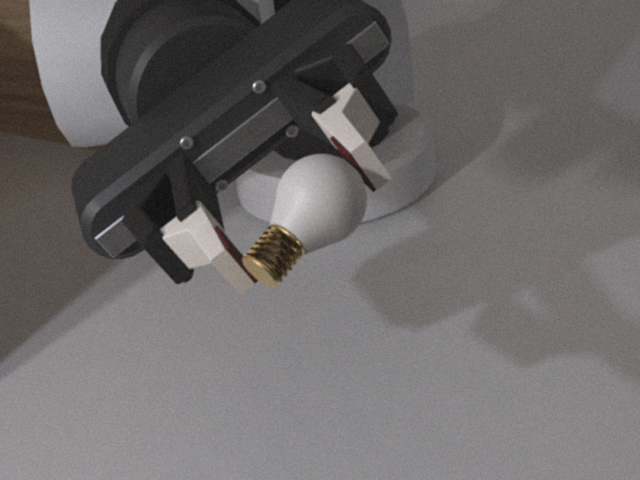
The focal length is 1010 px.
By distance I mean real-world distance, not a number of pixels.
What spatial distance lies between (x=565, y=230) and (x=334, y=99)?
0.28m

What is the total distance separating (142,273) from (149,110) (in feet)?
0.67

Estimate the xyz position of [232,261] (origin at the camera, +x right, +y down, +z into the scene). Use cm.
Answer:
(-2.7, 0.7, 30.6)

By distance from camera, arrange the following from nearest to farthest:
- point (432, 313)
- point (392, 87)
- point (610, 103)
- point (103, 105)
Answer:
point (103, 105) < point (432, 313) < point (392, 87) < point (610, 103)

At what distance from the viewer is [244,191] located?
636 millimetres

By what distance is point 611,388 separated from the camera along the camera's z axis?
0.46 m

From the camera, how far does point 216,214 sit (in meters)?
0.36

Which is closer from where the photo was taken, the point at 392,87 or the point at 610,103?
the point at 392,87

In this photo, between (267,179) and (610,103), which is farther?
(610,103)

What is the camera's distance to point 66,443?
1.560 ft

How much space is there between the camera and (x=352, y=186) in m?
0.30

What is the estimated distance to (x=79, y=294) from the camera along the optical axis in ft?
1.94

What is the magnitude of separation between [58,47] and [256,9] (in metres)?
0.10

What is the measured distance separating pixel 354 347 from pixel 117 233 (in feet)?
0.57

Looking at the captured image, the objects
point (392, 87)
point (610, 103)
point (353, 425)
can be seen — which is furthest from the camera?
point (610, 103)

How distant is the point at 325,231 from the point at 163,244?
65 millimetres

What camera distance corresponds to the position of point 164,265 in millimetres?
339

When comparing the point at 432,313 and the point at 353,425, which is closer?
the point at 353,425

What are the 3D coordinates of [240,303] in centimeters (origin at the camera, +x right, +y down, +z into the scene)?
(-4.4, 3.5, 56.0)

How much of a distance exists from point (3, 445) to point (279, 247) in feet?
0.82

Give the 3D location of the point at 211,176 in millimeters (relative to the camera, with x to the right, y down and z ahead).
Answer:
(-41, -24, 376)

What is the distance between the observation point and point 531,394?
1.507 ft

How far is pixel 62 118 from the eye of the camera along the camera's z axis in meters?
0.49
